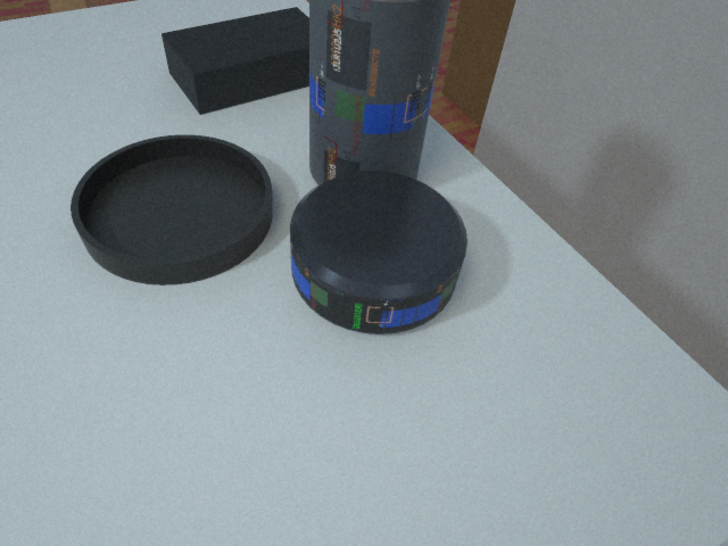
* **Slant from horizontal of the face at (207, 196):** 0°
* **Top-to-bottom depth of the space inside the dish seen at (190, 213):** 0.5 in
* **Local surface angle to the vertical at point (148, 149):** 3°
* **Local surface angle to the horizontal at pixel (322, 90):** 90°
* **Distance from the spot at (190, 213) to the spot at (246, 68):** 4.7 in
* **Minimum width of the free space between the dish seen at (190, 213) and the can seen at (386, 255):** 0.7 in
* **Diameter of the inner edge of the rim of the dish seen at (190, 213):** 3.7 in
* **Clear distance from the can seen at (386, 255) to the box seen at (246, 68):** 5.0 in
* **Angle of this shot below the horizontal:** 49°
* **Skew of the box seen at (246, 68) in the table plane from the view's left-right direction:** 32°
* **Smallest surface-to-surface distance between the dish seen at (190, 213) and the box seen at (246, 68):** 1.7 in
